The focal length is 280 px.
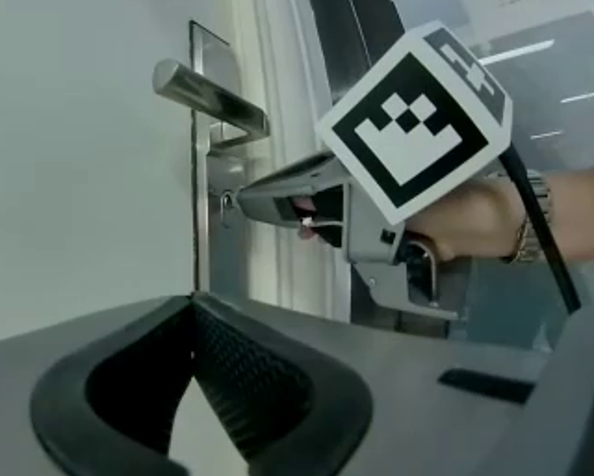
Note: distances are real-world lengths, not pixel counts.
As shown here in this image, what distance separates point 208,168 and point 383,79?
170 millimetres

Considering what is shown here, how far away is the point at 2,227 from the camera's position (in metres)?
0.10

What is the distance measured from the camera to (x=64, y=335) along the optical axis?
6.4cm

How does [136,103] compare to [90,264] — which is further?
[136,103]

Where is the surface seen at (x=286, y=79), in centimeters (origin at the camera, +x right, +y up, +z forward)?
(-0.2, 20.1, 33.1)

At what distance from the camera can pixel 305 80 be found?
36.3 centimetres

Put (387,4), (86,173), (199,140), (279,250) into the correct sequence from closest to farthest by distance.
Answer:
(86,173) < (199,140) < (279,250) < (387,4)

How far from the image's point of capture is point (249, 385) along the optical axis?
87 mm

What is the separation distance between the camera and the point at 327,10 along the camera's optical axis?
1.856 ft

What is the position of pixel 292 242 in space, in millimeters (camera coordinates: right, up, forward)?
(-5, -5, 332)

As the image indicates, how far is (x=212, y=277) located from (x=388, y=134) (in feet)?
0.62

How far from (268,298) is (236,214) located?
0.10m

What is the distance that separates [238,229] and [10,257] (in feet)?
0.67

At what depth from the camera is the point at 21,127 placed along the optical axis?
3.78 inches

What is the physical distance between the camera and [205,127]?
23.5cm

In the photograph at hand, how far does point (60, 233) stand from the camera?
0.418 feet

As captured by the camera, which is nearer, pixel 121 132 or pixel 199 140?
pixel 121 132

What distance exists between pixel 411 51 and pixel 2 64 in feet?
0.71

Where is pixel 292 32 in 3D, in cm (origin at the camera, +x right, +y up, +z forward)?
(1.4, 29.1, 34.8)

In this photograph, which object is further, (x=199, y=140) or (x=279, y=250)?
(x=279, y=250)

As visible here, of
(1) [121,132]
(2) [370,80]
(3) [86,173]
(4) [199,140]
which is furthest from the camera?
(4) [199,140]

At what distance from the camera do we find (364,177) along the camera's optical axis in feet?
0.46

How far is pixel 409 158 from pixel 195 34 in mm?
246
